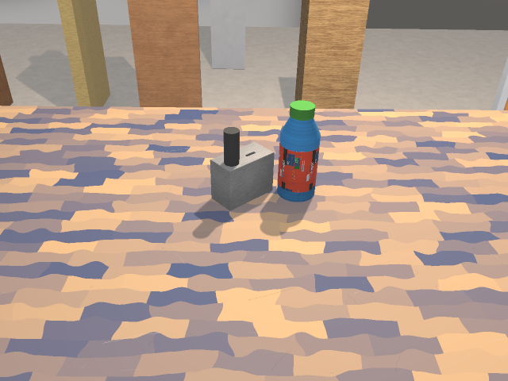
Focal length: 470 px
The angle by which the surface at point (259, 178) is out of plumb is 0°.
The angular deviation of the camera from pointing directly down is 57°.
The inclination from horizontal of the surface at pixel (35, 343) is 0°.
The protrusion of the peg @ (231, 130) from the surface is 4 centimeters.
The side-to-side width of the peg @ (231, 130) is 2 centimeters.
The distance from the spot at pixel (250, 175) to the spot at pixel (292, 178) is 5 centimeters.
